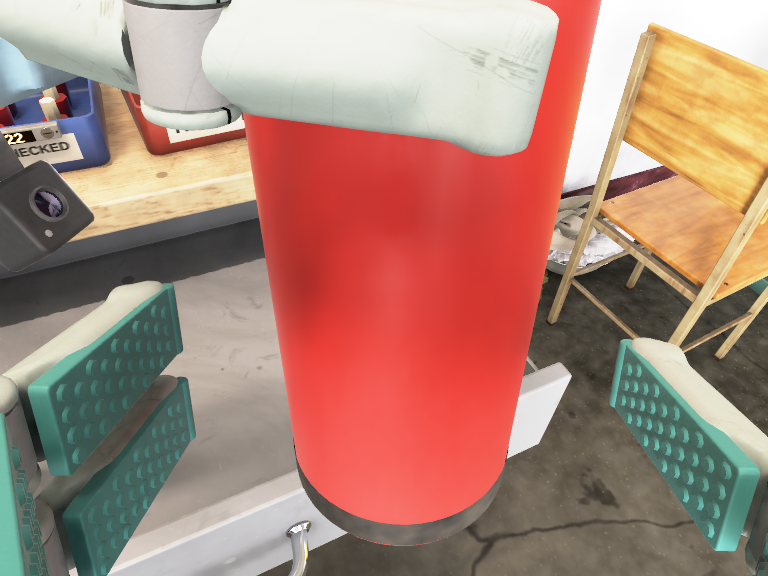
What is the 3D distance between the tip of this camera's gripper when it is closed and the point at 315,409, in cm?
2.8

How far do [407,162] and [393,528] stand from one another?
11.7 cm

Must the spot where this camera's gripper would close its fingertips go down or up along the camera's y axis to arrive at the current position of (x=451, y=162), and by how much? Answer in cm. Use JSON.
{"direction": "up", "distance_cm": 4.4}

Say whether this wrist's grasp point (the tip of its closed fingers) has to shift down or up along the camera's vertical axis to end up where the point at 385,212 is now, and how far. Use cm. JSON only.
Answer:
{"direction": "up", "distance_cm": 3.6}

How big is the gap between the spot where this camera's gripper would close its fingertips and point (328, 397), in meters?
0.02

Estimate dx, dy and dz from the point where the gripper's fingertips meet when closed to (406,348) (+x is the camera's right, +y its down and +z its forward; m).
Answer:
(0.002, -0.008, -0.011)

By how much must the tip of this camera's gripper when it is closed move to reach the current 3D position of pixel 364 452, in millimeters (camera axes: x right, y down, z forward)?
(-9, 22, 13)

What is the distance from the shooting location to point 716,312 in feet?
5.68

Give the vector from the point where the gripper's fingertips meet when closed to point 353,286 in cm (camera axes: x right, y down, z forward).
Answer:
(-1.0, -2.2, -1.9)

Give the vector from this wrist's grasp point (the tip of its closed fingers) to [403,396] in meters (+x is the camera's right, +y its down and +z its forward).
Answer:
(0.001, 0.004, -0.002)

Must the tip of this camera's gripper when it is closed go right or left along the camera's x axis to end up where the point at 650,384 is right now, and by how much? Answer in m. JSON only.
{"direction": "right", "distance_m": 0.055}

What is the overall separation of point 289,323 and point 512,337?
0.182 ft

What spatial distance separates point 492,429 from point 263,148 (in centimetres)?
9.7

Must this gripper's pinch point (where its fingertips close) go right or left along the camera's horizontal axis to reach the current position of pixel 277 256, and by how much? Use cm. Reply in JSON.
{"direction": "left", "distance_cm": 2.8}

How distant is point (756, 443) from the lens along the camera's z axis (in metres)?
0.09

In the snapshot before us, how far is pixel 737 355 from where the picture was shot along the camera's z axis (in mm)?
1607

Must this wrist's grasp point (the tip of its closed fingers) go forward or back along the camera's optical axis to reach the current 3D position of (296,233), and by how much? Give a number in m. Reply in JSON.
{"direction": "back", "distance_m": 0.019}

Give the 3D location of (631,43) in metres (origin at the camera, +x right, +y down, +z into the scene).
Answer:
(0.754, -0.745, 1.623)

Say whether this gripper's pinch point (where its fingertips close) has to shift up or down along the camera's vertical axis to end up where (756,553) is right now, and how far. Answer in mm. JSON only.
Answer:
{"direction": "down", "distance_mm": 22}

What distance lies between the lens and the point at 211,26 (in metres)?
0.07
